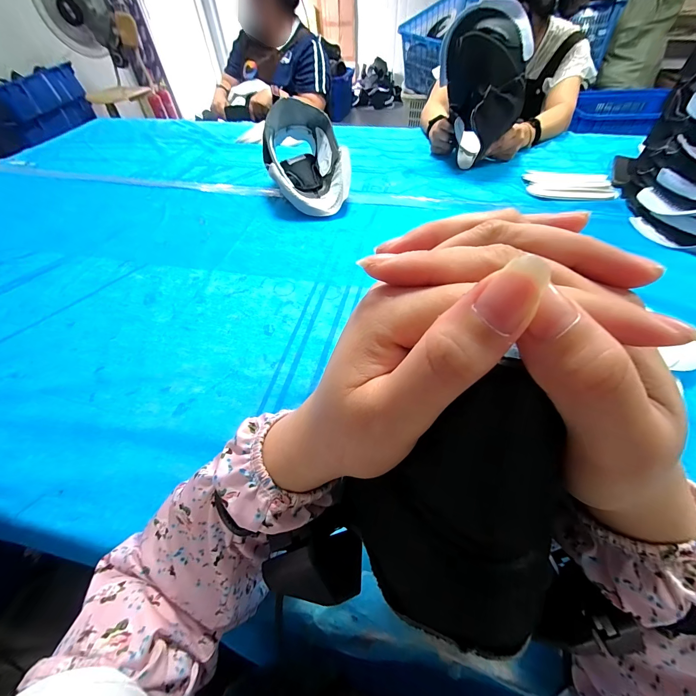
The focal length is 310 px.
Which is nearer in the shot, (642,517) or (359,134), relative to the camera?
(642,517)

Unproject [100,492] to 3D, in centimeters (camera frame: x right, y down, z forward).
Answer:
(-26.5, 15.5, 33.0)

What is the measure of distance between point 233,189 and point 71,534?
0.756m

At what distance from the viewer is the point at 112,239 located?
0.652 m

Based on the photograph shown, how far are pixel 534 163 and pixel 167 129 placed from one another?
1152 mm

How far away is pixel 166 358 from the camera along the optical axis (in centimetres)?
44.0

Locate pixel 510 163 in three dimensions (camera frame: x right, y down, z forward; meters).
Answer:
(0.412, -0.468, 0.782)

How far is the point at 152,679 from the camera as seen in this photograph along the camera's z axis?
170 mm

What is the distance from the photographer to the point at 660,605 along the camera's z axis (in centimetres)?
12.1

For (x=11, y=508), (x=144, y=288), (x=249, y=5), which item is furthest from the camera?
(x=249, y=5)

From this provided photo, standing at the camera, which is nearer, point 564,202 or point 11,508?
point 11,508

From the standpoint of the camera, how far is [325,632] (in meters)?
0.261

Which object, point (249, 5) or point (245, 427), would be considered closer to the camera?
point (245, 427)

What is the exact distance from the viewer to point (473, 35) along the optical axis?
2.050 ft

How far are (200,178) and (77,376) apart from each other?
625 mm

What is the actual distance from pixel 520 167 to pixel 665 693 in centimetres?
89.8

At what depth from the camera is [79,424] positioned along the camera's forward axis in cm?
37.9

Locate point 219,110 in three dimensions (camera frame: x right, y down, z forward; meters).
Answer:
(-0.522, -0.967, 1.256)

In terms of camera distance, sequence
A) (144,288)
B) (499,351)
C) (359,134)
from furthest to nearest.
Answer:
(359,134) > (144,288) > (499,351)

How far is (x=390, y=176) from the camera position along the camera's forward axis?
0.755 meters

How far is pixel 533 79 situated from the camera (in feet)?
3.067

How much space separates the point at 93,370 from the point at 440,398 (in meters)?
0.522

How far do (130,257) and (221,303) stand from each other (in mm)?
263
